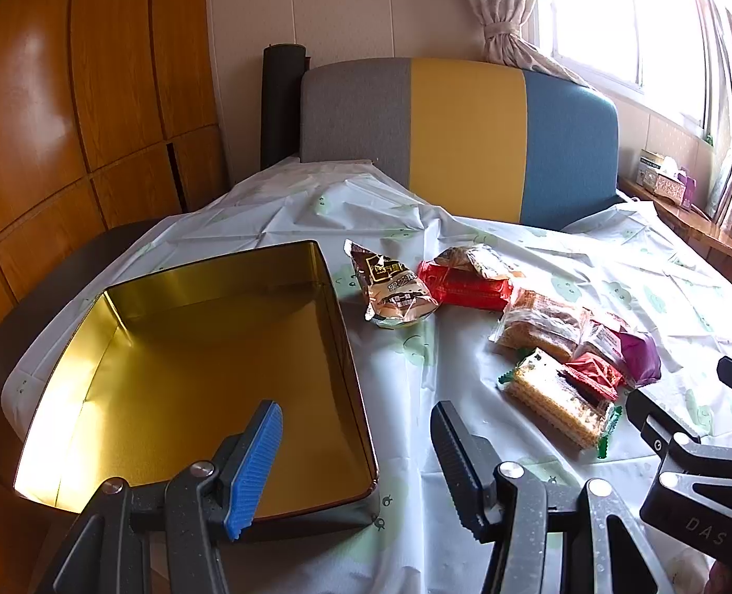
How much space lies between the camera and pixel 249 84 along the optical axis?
1.14 metres

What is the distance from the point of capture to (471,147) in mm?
899

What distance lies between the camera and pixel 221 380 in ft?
0.83

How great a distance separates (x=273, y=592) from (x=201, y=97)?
1.55 meters

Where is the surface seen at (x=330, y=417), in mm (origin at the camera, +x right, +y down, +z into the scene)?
(-26, 87, 222)

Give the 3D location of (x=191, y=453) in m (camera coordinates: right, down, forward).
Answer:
(-0.131, 0.115, 0.194)

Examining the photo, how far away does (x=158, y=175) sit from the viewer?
3.074 feet

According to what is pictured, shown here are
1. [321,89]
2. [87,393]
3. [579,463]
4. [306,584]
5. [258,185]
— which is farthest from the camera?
[321,89]

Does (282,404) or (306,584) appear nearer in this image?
(306,584)

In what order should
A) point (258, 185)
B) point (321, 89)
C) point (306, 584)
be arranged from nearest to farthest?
1. point (306, 584)
2. point (258, 185)
3. point (321, 89)

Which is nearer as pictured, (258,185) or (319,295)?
(319,295)

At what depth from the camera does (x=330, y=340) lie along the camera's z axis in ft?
0.94

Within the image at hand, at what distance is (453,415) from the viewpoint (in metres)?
0.10

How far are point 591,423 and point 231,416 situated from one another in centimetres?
27.1

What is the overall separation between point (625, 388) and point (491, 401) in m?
0.14

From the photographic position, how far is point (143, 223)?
65.2cm

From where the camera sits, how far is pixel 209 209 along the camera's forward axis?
2.161 feet

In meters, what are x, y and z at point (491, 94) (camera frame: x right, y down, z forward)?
(0.397, -0.644, 0.815)

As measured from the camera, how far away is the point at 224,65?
1074 millimetres

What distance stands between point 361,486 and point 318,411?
69mm

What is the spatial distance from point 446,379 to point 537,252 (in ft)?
0.95

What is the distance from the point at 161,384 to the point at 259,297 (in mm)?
146
